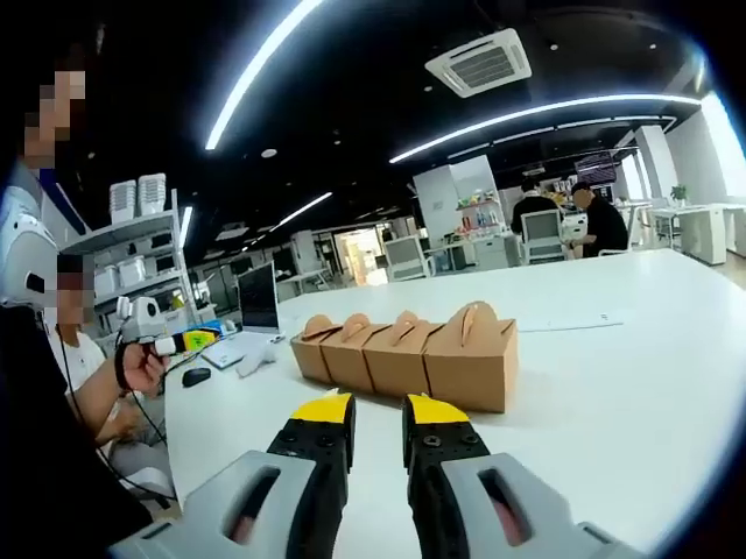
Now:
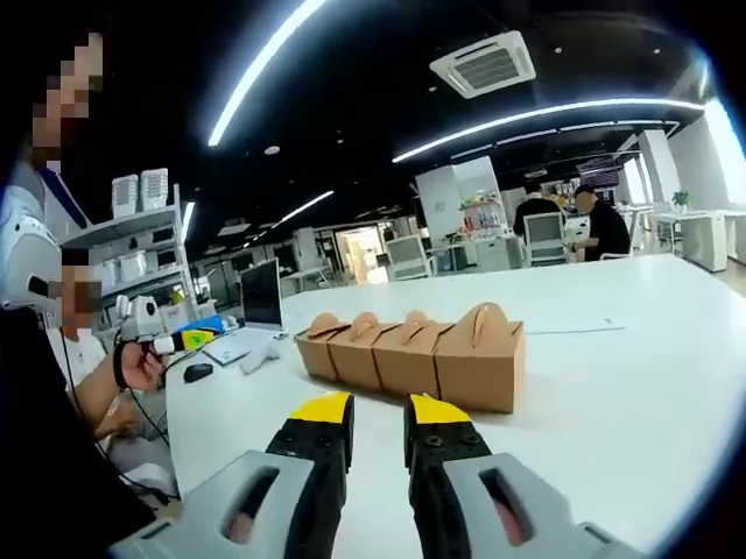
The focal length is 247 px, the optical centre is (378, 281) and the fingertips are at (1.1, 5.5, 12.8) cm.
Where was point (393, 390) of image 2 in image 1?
[384, 391]
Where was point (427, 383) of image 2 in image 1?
[418, 383]
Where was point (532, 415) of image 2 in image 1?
[526, 412]
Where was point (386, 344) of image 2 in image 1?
[376, 344]
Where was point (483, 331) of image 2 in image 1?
[472, 330]
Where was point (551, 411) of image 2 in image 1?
[545, 410]
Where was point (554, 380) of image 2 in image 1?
[550, 377]
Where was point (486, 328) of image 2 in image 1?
[475, 328]
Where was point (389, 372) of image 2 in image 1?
[380, 372]
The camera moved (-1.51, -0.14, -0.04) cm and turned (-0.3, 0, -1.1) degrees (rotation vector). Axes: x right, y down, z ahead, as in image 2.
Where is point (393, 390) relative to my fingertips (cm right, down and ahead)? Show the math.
In image 1: (384, 391)
Lens distortion: too large to triangulate
Depth ≈ 33.3 cm
Right of the camera ≈ 2.2 cm
Down from the camera ≈ 15.9 cm
Offset = (right, down, depth) − fingertips = (2.2, 15.9, 33.3) − (1.1, 5.5, 12.8) = (1.1, 10.4, 20.5) cm
Between the fingers? no
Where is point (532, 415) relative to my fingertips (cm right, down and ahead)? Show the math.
In image 1: (526, 412)
Lens distortion: too large to triangulate
Depth ≈ 21.0 cm
Right of the camera ≈ 17.6 cm
Down from the camera ≈ 15.3 cm
Offset = (right, down, depth) − fingertips = (17.6, 15.3, 21.0) − (1.1, 5.5, 12.8) = (16.5, 9.8, 8.2) cm
Between the fingers? no
